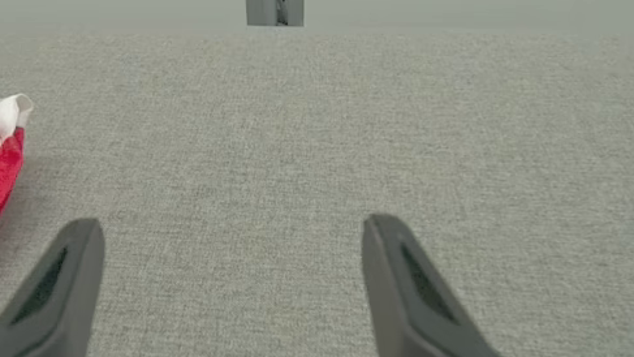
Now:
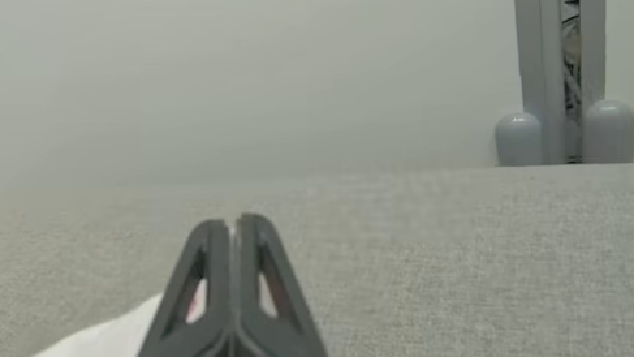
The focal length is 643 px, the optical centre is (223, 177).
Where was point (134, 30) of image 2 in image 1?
out of view
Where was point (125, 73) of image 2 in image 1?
out of view
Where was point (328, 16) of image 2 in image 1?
out of view
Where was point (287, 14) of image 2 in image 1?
out of view
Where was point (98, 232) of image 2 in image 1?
out of view
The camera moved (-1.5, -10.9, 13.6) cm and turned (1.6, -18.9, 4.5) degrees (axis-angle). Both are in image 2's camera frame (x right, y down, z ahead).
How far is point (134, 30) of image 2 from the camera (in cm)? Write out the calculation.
Match in image 1: out of view, so can't triangulate
Estimated depth ≈ 66.6 cm
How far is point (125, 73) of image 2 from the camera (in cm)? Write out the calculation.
Match in image 1: out of view, so can't triangulate
Estimated depth ≈ 70.1 cm
